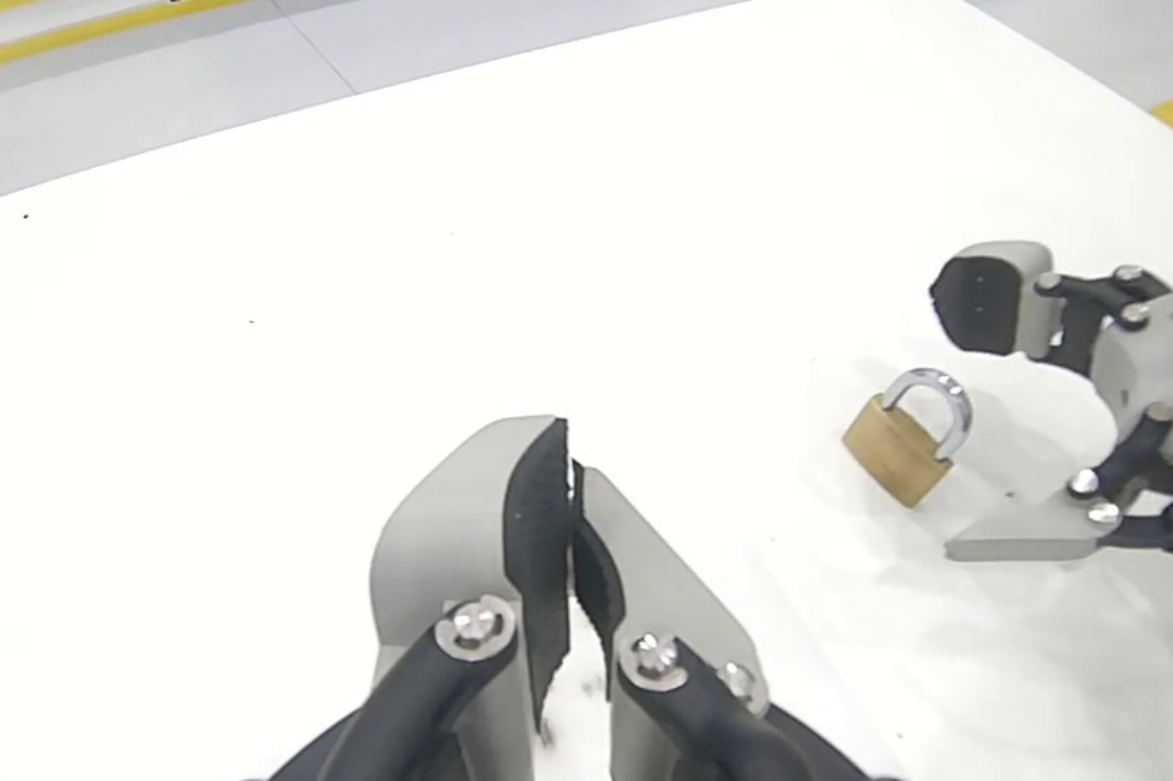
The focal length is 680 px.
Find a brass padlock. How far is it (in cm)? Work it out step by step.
Pixel: (887, 440)
Edges: (881, 395), (952, 465)
Size in pixels = sqrt((952 - 881)^2 + (465 - 395)^2) = 100 px
Physical size: about 4.1 cm
Depth = focal length * physical size / size in pixels = 680 * 4.1 / 100 = 27.9 cm
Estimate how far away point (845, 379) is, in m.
0.34
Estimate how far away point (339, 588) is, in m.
0.27
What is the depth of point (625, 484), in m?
0.30
